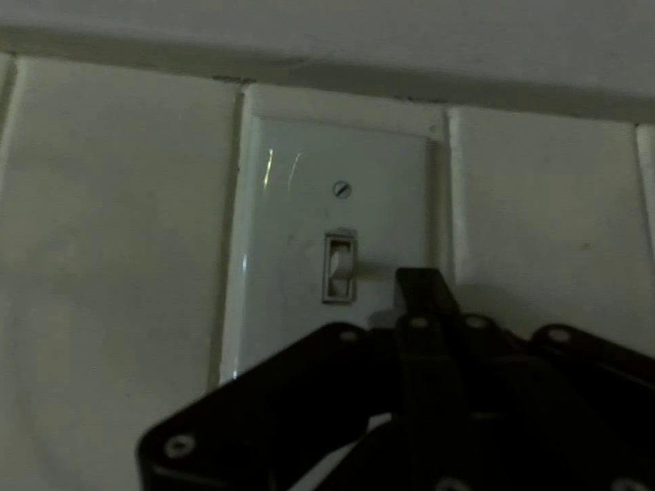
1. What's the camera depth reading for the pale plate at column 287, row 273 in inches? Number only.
6.9
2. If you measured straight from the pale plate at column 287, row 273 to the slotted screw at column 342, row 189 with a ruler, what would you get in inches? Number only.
1.5
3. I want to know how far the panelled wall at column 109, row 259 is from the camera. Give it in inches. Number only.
6.7
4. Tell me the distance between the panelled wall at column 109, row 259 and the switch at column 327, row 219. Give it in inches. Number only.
3.0
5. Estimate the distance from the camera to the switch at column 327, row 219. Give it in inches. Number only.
7.1
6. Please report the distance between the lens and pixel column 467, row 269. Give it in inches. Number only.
7.4
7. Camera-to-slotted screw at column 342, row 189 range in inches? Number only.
7.3
